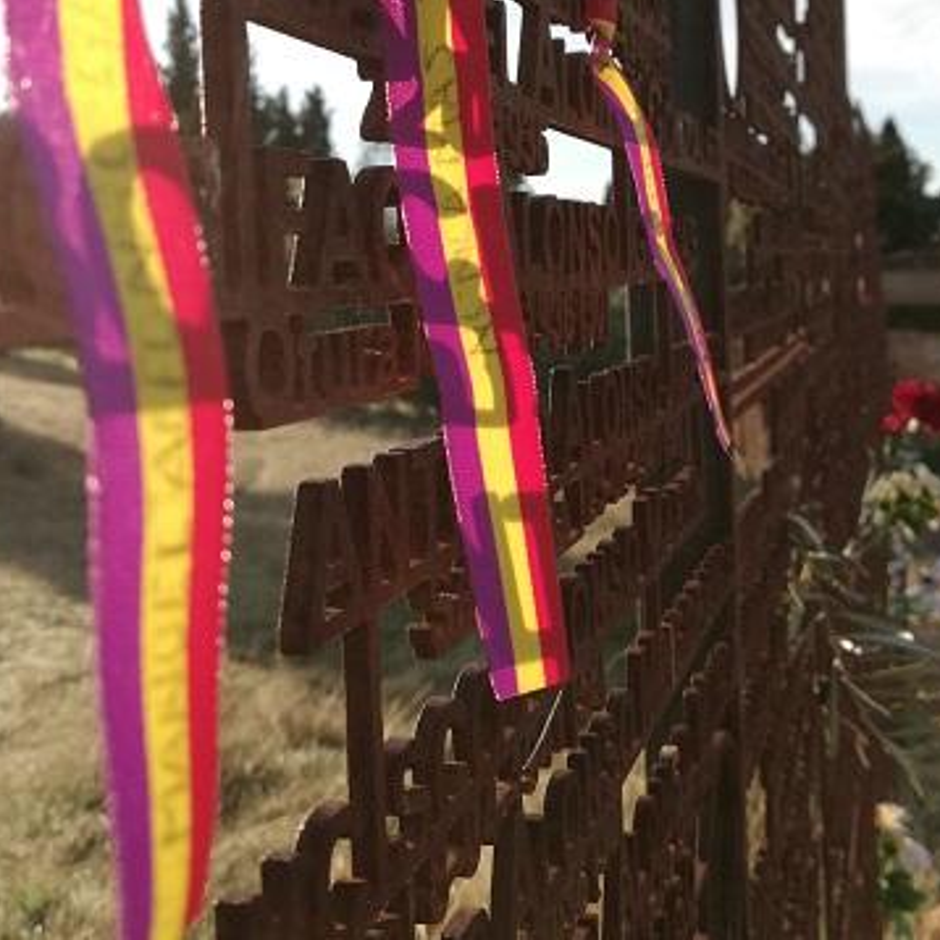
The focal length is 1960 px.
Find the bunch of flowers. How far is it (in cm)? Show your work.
Pixel: (907, 471)
Endpoints: (894, 550), (930, 382)
Apparent span = √((930 − 894)² + (550 − 382)²) = 172 px
Actual span ≈ 16.3 cm
Depth = focal length × actual span / apparent span = 1960 × 16.3 / 172 = 185.7 cm
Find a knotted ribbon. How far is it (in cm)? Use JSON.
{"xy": [628, 116], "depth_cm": 86.3}
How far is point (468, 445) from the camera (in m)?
0.756
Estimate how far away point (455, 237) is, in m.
0.752
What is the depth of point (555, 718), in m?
0.843
